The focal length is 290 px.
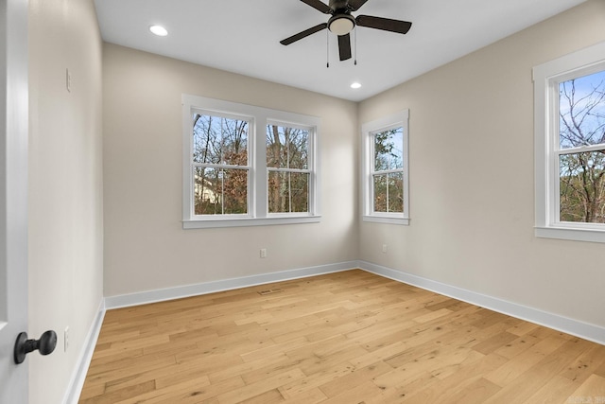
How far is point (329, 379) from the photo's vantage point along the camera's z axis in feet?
6.20

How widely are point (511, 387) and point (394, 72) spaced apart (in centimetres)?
341

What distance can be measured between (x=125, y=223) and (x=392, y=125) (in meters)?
3.64

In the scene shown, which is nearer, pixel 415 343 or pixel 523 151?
pixel 415 343

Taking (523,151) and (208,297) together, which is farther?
(208,297)

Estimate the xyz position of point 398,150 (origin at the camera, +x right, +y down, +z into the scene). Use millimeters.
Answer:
(1395, -742, 4285)

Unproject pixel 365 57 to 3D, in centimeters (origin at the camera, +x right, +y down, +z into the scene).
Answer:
(72, -166, 338)

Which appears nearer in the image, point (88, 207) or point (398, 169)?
point (88, 207)

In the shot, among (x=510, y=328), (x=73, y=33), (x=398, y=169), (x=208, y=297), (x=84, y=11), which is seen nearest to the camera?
(x=73, y=33)

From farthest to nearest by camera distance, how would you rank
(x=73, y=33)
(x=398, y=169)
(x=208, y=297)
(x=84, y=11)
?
(x=398, y=169) > (x=208, y=297) > (x=84, y=11) > (x=73, y=33)

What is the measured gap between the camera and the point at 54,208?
1412mm

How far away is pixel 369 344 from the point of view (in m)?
2.34

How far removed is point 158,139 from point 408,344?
3228mm

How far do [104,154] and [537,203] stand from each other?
4.25 m

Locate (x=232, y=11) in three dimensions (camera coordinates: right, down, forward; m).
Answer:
(-0.62, -1.67, 2.59)

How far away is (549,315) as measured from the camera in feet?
8.73

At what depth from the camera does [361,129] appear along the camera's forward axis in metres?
4.80

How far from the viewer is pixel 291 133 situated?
172 inches

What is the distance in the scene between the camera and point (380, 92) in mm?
4430

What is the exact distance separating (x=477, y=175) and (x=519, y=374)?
197 centimetres

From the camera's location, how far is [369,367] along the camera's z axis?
2025 mm

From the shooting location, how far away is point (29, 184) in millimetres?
1100

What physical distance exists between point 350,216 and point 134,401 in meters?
3.69
